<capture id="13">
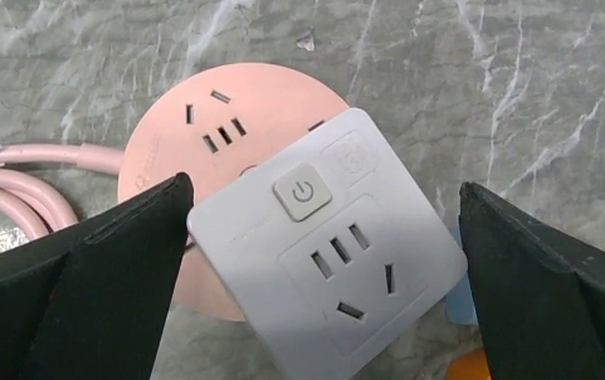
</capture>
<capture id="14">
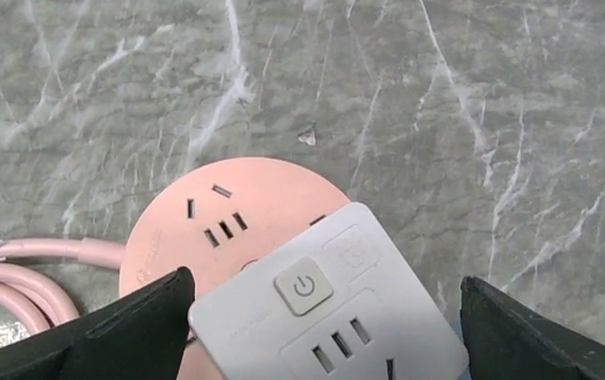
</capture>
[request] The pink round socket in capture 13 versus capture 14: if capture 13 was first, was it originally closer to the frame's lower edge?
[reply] No
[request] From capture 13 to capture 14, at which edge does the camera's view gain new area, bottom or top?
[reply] Top
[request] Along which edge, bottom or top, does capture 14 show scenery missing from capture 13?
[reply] Top
